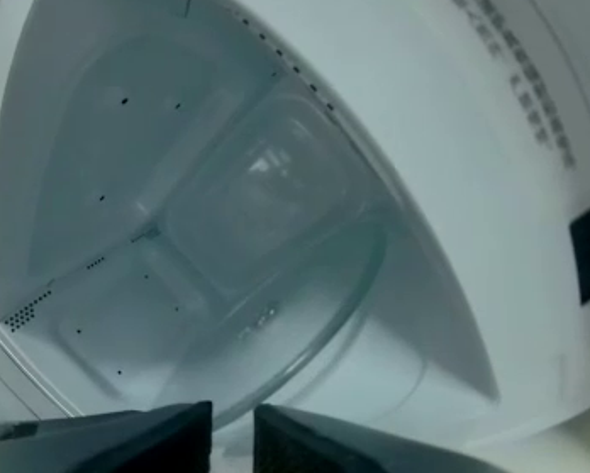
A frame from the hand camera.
Q1. What is the depth value of pixel (100, 346)? Measure in metres. Tell me briefly.
A1. Its depth is about 0.203 meters.

Q2. Camera-to-pixel (270, 92) range? Measure in metres. Tell me briefly.
A2. The depth is 0.262 meters.

Q3. What is the distance between the plate at (273, 260) and pixel (100, 194), measured point to point? Measure in metres. Tell me briefly.
A3. Somewhere around 0.227 meters.

